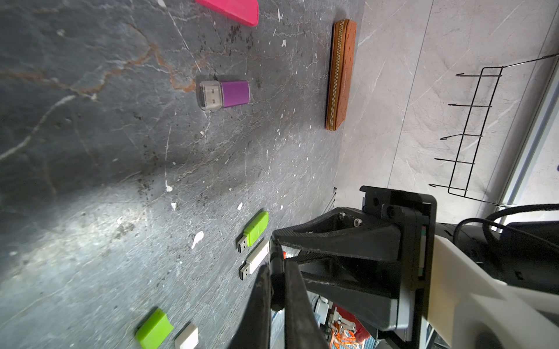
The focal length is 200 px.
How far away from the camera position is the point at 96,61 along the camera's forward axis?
0.080 metres

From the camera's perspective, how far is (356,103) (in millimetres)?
703

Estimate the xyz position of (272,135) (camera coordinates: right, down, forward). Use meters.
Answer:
(-0.007, -0.034, 0.228)

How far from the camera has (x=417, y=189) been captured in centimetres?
66.5

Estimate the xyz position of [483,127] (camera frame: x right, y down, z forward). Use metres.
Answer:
(0.581, -0.103, 0.554)

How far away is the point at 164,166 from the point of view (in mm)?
116

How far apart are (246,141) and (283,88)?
0.085 m

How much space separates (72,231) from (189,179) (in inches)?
2.36

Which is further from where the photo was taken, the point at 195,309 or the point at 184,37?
the point at 195,309

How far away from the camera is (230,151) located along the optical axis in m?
0.166

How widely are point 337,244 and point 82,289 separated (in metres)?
0.133

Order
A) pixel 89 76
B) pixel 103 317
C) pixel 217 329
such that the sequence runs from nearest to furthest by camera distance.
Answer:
1. pixel 89 76
2. pixel 103 317
3. pixel 217 329

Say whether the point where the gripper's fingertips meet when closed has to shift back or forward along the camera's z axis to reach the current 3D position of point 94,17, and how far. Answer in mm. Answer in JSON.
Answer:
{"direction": "back", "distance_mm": 18}

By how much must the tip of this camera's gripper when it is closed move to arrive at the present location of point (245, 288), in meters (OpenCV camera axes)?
(-0.041, 0.091, 0.146)

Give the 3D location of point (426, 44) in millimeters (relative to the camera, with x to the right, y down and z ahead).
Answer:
(440, -340, 582)

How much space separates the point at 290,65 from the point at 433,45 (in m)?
0.600

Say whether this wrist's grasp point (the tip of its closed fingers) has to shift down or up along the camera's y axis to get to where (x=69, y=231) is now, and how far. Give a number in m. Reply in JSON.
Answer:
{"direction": "up", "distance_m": 0.025}

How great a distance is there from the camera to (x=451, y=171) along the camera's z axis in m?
0.608

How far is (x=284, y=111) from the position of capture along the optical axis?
24.3cm

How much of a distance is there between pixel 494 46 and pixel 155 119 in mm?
807

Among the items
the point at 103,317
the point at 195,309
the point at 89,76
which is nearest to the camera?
the point at 89,76

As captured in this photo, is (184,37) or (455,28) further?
(455,28)

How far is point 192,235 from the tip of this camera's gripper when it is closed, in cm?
8.2

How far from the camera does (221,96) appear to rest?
13.4 cm

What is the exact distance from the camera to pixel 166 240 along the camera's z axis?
0.418ft

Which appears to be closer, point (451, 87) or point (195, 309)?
point (195, 309)

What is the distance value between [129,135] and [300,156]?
254 millimetres
